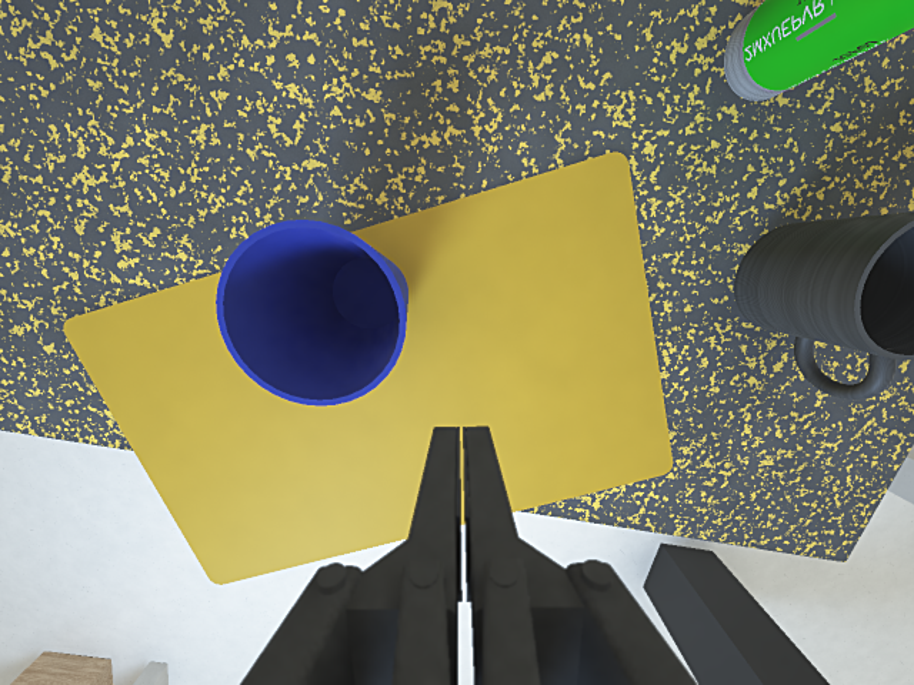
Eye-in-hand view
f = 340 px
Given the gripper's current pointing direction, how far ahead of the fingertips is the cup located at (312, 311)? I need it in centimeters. 11.6 centimeters
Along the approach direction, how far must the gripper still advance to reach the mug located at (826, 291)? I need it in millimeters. 94 millimeters
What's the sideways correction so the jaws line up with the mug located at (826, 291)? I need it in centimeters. right by 20.6 centimeters
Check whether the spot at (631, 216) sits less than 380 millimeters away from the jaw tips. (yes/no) yes
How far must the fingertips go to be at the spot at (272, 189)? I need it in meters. 0.229 meters
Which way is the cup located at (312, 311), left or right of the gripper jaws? left
